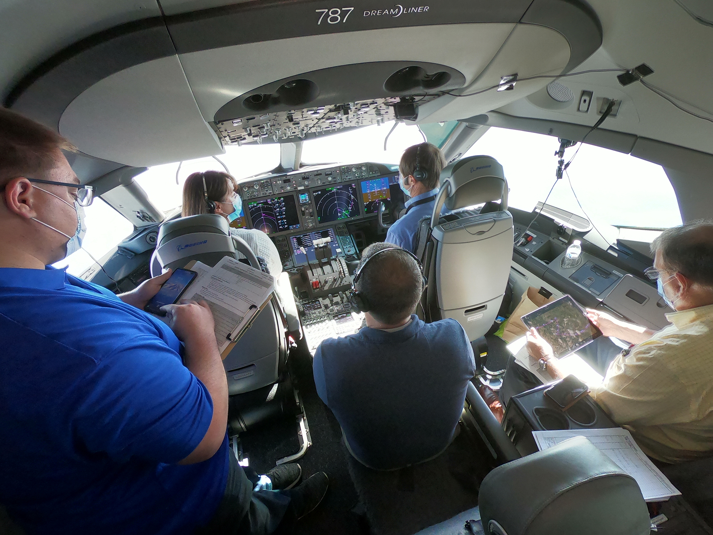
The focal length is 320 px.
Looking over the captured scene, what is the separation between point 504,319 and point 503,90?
222 cm

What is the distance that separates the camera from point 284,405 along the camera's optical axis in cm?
216

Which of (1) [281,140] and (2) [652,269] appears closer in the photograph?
(2) [652,269]

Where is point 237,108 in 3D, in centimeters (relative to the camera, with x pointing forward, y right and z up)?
(123, -46, 62)

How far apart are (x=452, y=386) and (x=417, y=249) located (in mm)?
1121

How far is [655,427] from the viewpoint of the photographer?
3.89 feet

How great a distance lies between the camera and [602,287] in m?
2.45

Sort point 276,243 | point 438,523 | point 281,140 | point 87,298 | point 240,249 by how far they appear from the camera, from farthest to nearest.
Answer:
point 276,243, point 281,140, point 240,249, point 438,523, point 87,298

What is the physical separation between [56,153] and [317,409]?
2.17 meters

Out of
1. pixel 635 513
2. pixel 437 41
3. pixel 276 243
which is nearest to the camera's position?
pixel 635 513

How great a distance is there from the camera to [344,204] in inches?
135

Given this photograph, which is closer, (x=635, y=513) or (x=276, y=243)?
(x=635, y=513)

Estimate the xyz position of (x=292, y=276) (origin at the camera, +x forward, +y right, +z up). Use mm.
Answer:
(3244, -657, -90)

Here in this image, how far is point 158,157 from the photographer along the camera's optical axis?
155cm

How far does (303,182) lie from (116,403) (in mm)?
2820

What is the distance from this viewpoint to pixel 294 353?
2.48m

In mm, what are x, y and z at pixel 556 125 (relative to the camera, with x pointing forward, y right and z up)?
(2303, 1456, 1033)

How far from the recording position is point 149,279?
1129 mm

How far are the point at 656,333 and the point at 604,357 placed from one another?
2.36ft

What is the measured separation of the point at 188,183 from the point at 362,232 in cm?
201

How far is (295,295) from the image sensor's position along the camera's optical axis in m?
3.20

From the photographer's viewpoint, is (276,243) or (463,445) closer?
(463,445)

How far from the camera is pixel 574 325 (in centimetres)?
165
